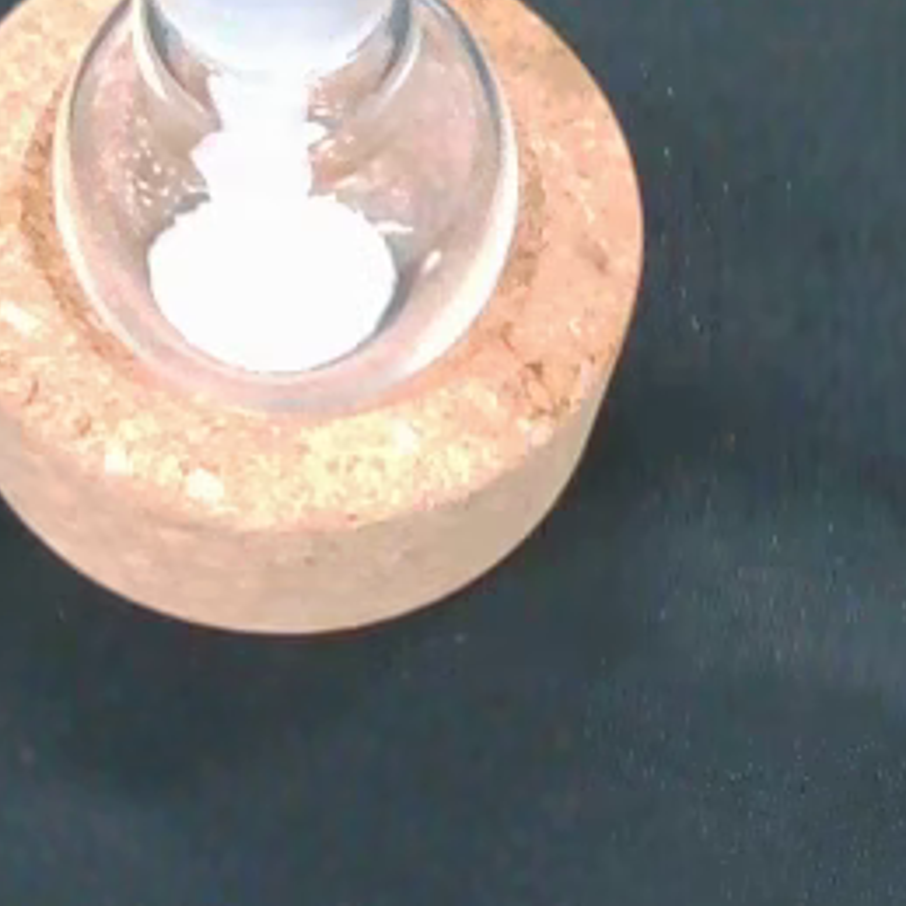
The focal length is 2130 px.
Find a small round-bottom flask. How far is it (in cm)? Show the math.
Location: (281, 141)
Edge pixels: (69, 94), (503, 104)
Apparent size = √((503 − 69)² + (104 − 94)²) = 434 px
Physical size ≈ 4.6 cm
Depth = focal length × physical size ÷ apparent size = 2130 × 4.6 ÷ 434 = 22.6 cm
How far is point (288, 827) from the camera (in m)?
0.236
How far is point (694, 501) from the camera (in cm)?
25.7
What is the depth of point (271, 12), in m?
0.189
